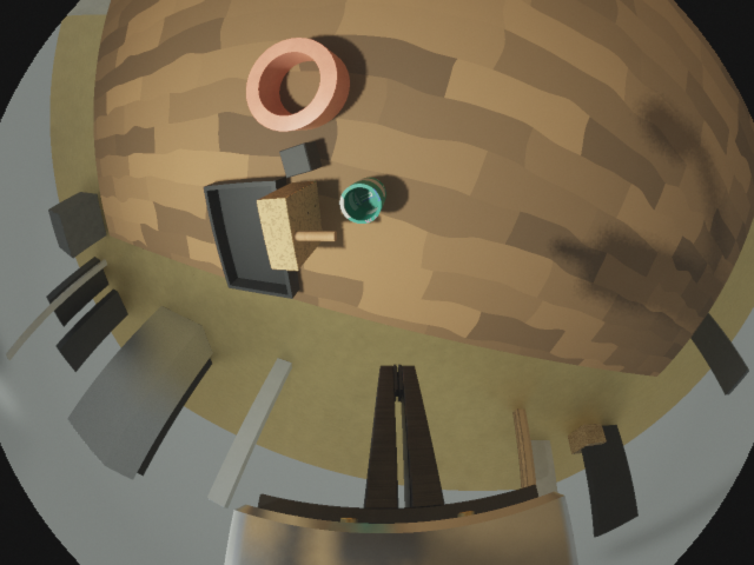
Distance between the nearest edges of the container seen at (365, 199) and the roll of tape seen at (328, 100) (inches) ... 3.2
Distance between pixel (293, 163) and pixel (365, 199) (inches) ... 3.9
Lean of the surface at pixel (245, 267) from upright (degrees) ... 90
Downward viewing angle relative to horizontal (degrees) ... 55
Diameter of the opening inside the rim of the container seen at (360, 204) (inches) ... 1.5
